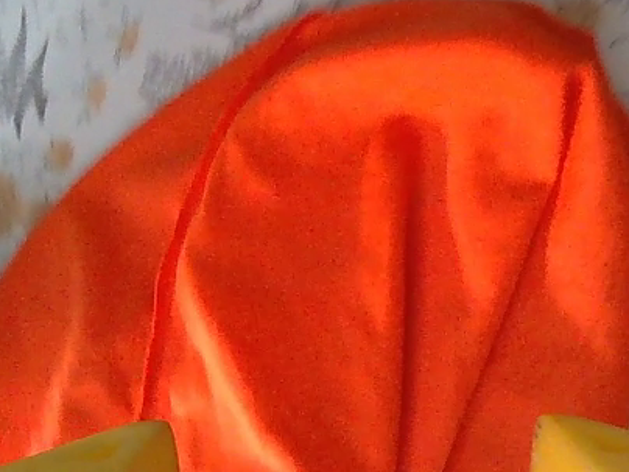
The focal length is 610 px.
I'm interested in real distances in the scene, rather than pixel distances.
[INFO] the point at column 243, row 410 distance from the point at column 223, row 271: 6.0 cm.
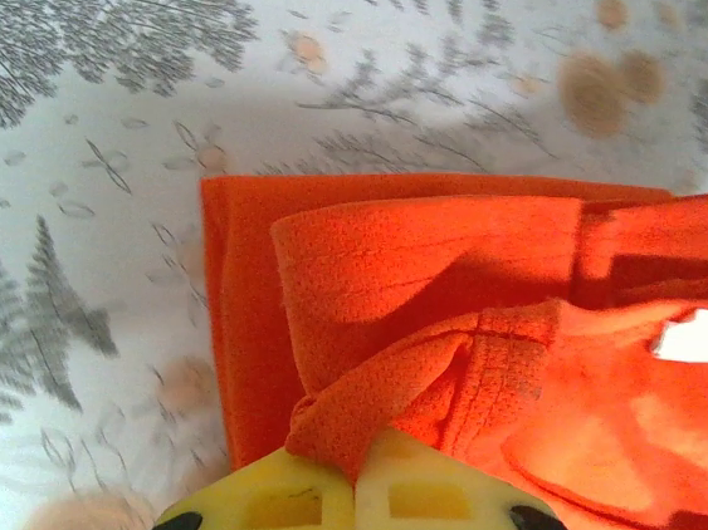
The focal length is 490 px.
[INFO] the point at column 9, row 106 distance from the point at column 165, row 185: 5.3 cm.
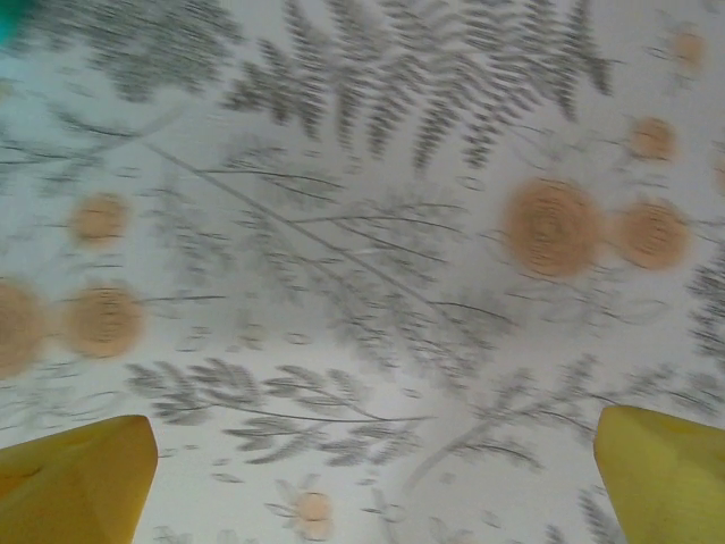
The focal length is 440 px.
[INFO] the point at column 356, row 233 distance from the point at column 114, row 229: 9.3 cm.
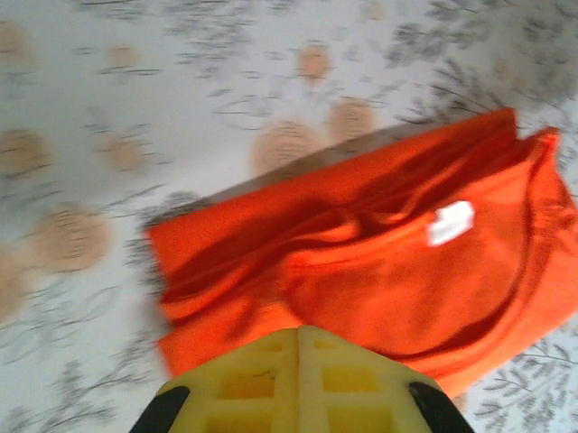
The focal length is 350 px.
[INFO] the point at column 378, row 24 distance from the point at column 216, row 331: 18.0 cm.
